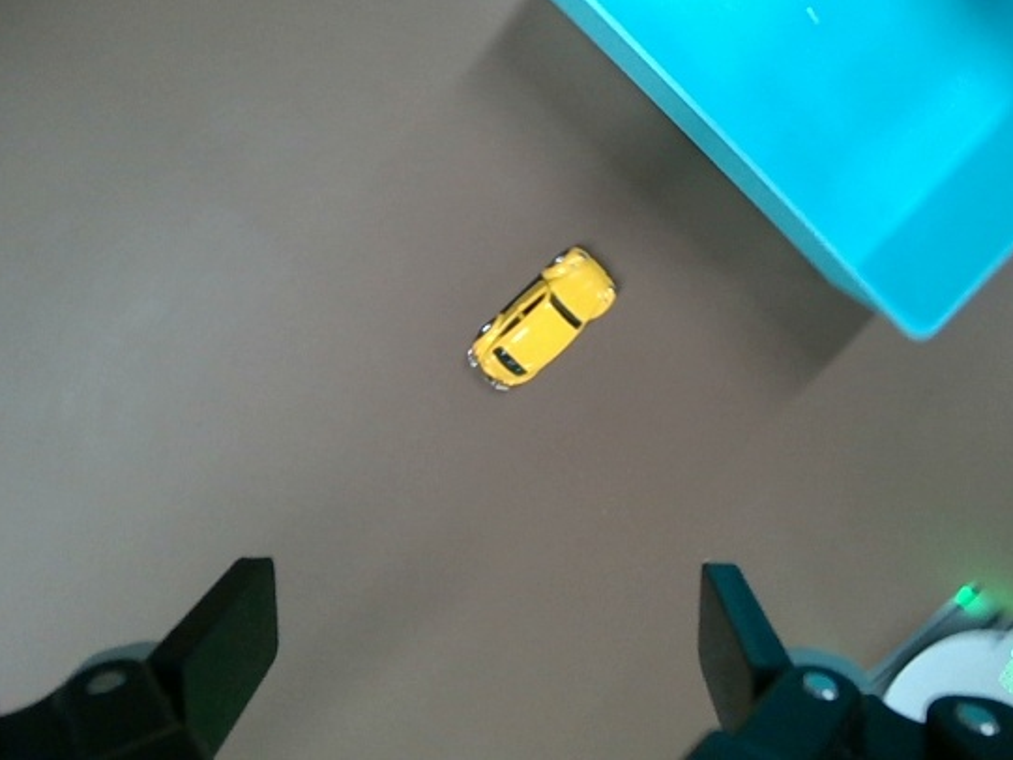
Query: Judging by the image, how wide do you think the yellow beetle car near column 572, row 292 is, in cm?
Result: About 4.7 cm
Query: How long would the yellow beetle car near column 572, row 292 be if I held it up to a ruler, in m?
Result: About 0.108 m
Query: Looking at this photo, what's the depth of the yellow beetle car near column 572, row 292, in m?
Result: About 0.472 m
